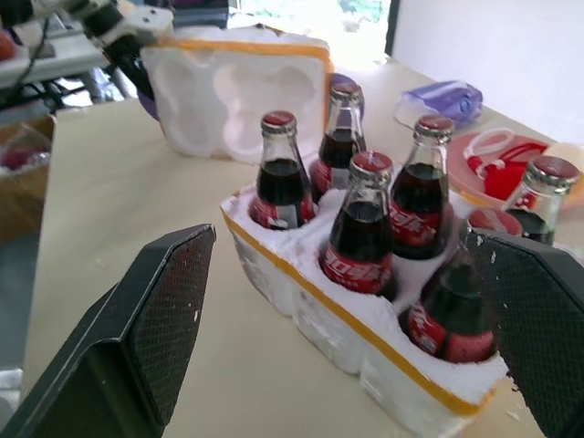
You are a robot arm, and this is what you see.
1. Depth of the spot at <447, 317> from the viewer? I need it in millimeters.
approximately 202 mm
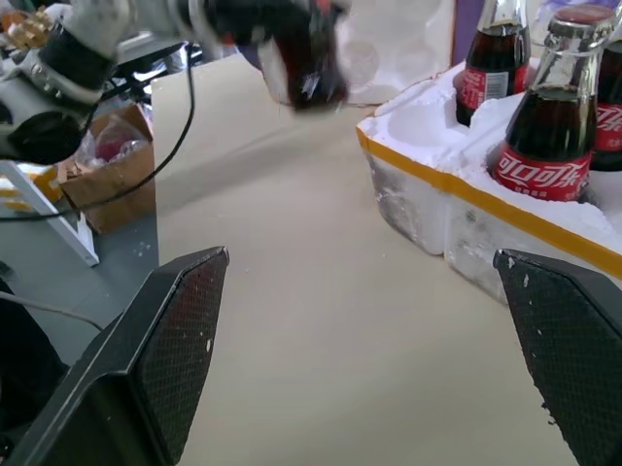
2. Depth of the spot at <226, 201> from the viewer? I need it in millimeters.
approximately 442 mm
